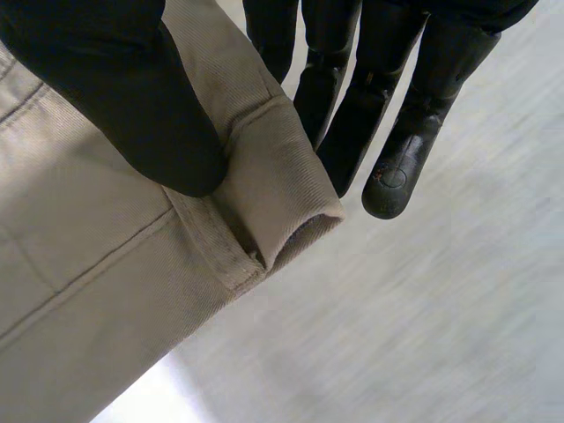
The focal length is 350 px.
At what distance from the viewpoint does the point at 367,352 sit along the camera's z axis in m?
0.51

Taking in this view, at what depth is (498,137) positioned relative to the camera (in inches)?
19.82

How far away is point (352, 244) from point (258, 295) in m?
0.17

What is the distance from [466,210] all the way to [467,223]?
1.9 cm

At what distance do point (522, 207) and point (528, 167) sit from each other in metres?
0.06

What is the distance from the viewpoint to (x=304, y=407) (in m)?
0.52

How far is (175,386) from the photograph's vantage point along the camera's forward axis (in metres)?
0.55

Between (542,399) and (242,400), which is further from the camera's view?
(242,400)

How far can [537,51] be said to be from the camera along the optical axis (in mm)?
505

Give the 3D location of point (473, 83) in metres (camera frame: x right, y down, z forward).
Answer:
(0.293, -0.189, 0.519)

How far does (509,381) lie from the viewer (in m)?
0.47

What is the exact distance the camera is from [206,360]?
0.57m

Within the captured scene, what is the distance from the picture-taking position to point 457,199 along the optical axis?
0.51 m

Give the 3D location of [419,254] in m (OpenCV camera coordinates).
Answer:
(0.206, 0.067, 0.510)

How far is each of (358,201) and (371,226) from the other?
1.69 inches

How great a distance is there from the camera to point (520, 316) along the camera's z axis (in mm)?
470

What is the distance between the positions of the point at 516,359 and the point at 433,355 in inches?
4.17

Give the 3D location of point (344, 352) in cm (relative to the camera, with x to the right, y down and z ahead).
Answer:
(9.8, 21.5, 51.9)

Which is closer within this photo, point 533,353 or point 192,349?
point 533,353

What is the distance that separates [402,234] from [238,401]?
365mm
